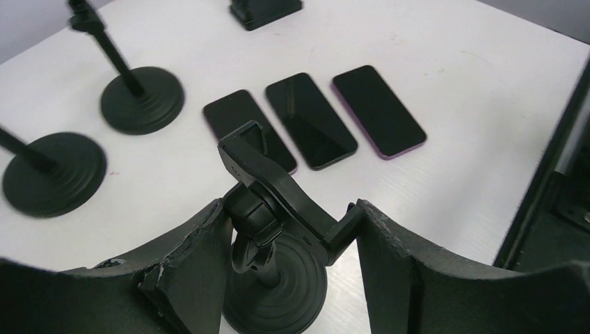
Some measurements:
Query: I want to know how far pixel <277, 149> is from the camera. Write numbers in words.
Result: thirty-eight centimetres
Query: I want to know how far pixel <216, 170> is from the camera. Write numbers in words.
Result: thirty-seven centimetres
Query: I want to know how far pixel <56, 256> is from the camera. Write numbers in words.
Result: thirty-two centimetres
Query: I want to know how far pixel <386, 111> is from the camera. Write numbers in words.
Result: forty centimetres
